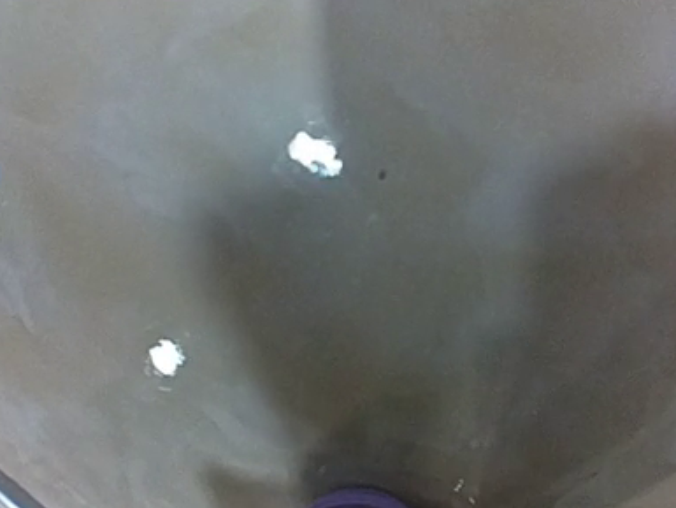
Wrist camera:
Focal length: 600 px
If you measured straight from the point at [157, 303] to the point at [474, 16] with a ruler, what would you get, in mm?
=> 58 mm
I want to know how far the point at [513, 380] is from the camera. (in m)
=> 0.071 m
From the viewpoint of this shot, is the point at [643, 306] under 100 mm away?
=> Yes
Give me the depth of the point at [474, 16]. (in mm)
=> 53 mm
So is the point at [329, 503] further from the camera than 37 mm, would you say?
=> Yes
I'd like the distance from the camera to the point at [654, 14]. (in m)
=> 0.047 m
